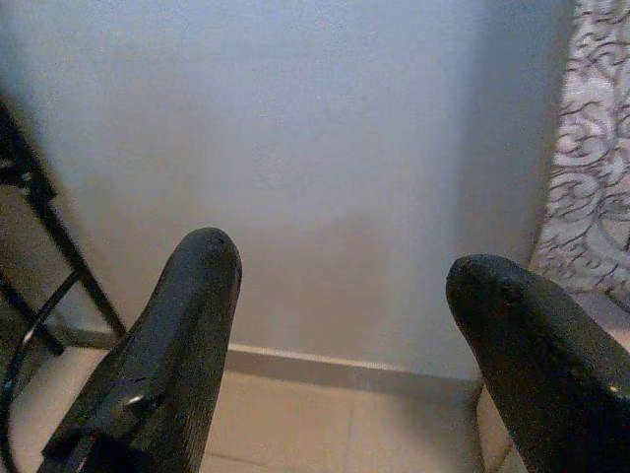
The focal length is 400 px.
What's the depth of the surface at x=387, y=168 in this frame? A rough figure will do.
49cm
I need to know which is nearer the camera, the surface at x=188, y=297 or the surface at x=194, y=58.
The surface at x=188, y=297
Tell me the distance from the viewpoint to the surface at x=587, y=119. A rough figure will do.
23cm
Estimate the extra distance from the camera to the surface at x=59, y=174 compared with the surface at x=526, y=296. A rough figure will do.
53cm
